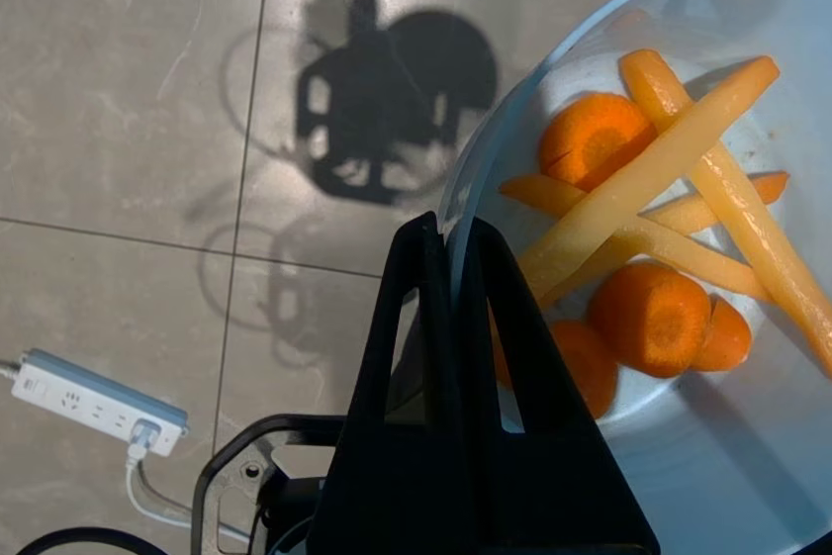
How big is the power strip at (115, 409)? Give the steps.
Actual span ≈ 21.1 cm
Edges: (19, 370), (182, 436)
Apparent span = √((182 − 19)² + (436 − 370)²) = 176 px
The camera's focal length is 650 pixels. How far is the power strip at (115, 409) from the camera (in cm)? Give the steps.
Distance = focal length × actual span ÷ apparent span = 650 × 21.1 ÷ 176 = 77.9 cm
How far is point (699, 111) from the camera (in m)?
0.14
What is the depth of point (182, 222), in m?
0.74
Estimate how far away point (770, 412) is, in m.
0.17
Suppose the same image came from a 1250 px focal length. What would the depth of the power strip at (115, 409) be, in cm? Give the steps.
Distance = focal length × actual span ÷ apparent span = 1250 × 21.1 ÷ 176 = 149.9 cm
